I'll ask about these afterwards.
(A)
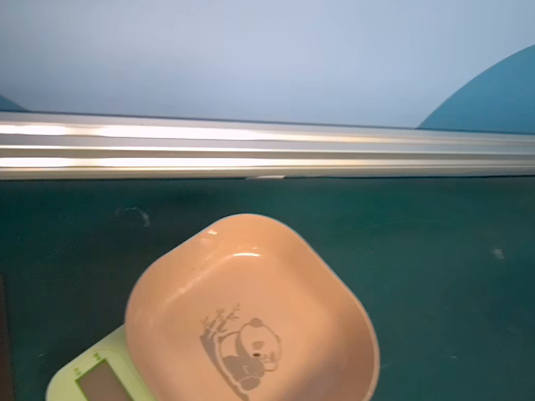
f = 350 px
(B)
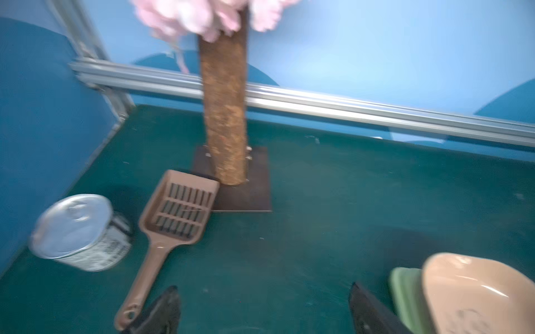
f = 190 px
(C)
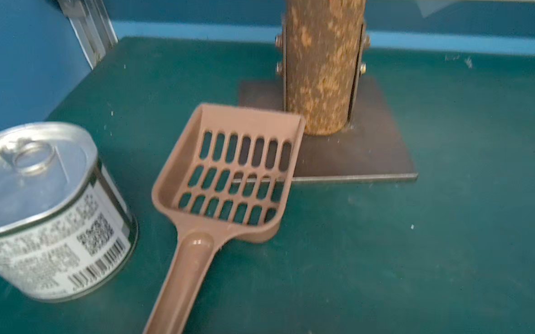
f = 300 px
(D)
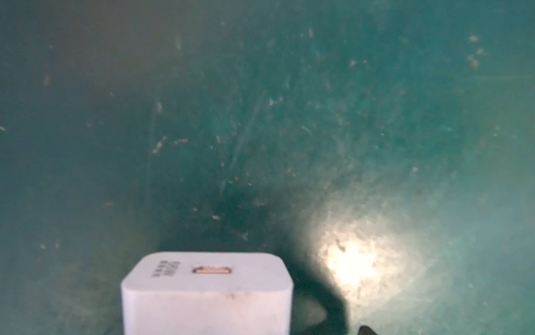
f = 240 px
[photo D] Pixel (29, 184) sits 79 mm from the camera.
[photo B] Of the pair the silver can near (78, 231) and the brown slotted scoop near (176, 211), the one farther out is the brown slotted scoop.
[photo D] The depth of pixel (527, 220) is 102 mm.
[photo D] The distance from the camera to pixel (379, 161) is 93 mm.
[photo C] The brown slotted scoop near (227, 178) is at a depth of 226 mm.
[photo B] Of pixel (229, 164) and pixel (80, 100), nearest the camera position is pixel (229, 164).
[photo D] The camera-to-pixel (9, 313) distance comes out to 80 mm.
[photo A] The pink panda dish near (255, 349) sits 231 mm from the camera.
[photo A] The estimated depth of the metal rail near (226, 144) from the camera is 281 mm.
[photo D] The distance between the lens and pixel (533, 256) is 104 mm.
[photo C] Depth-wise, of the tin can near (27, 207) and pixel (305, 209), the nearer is the tin can near (27, 207).
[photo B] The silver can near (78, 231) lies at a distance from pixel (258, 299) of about 222 mm.
